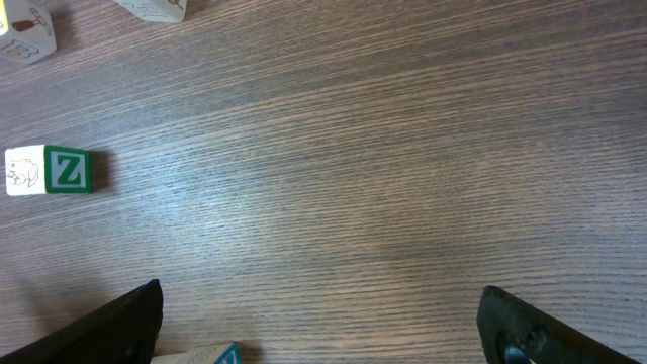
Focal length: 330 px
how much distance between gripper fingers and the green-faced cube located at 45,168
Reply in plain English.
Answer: I estimate 195 mm.
